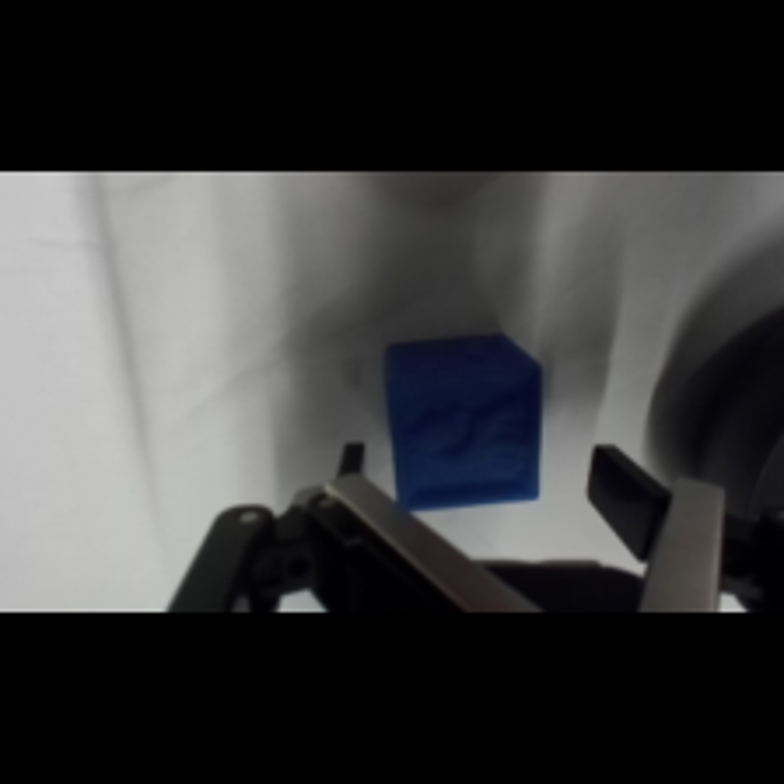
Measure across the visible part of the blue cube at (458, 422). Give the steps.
Physical size ≈ 5.4 cm
Endpoints: (393, 429), (540, 415)
Size in the image = √((540 - 393)² + (429 - 415)²) = 148 px
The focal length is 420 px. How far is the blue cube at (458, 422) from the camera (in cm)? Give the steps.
Distance = focal length · physical size / size in the image = 420 · 5.4 / 148 = 15.3 cm
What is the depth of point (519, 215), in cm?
17.7
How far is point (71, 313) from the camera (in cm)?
18.6
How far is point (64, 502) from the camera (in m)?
0.218
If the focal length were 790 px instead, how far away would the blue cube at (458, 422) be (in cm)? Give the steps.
Distance = focal length · physical size / size in the image = 790 · 5.4 / 148 = 28.8 cm
